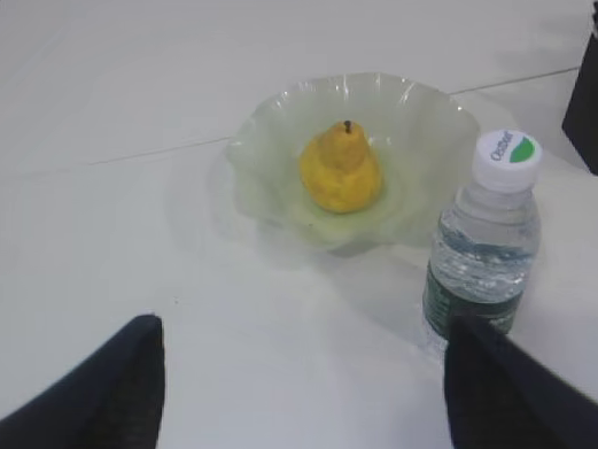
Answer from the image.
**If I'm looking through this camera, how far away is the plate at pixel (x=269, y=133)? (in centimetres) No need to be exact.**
About 52 cm.

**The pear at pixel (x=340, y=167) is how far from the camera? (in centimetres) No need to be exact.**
It's 46 cm away.

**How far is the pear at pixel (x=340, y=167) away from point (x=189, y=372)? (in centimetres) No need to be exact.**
Straight line: 20 cm.

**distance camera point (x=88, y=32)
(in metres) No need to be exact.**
Maybe 0.76 m.

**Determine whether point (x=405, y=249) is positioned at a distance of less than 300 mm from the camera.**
No

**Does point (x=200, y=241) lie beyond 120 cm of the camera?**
No

